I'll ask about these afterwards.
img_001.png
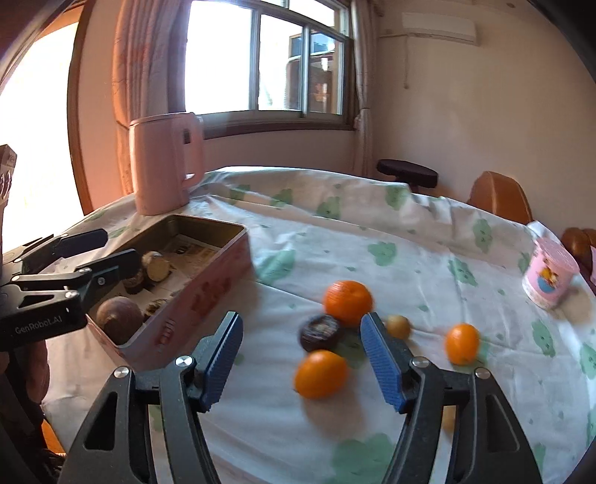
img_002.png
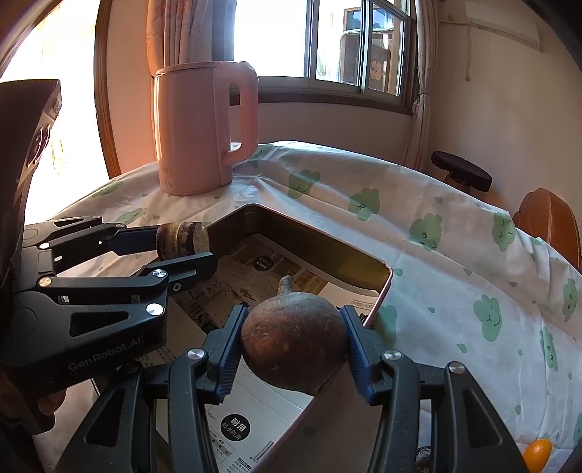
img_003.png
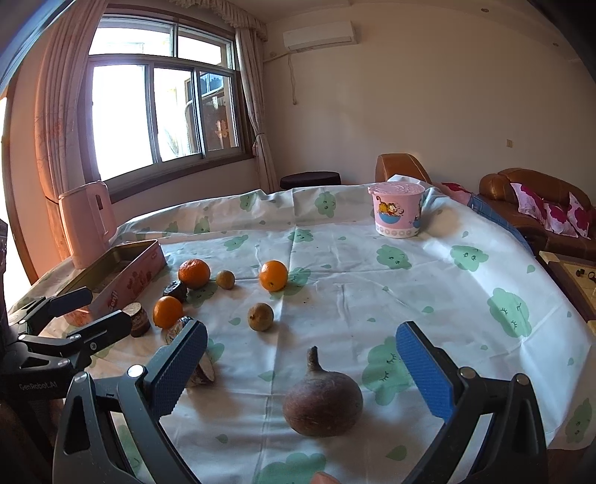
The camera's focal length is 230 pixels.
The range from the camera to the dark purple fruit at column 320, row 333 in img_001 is 174 mm.
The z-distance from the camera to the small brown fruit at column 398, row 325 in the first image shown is 182 mm.
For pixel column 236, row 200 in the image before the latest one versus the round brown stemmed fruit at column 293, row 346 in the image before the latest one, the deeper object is pixel column 236, row 200 in the image before the latest one.
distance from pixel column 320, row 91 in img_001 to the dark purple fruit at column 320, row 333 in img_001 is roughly 2179 mm
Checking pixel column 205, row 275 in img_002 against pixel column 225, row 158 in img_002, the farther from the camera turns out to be pixel column 225, row 158 in img_002.
